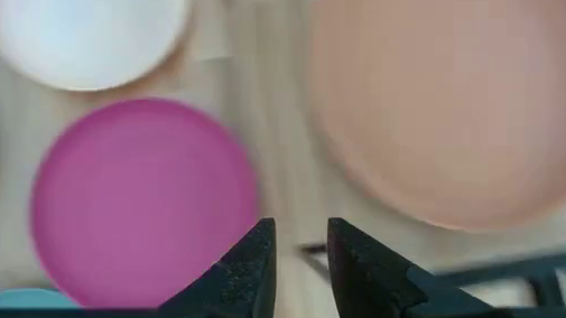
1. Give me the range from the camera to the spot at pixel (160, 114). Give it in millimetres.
332 millimetres
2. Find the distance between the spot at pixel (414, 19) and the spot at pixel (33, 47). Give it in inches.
14.6 inches
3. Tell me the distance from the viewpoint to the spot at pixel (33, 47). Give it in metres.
0.340 metres
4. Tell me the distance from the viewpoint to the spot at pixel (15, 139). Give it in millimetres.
329 millimetres
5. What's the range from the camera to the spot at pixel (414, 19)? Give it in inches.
14.4 inches
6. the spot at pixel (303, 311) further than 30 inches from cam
no
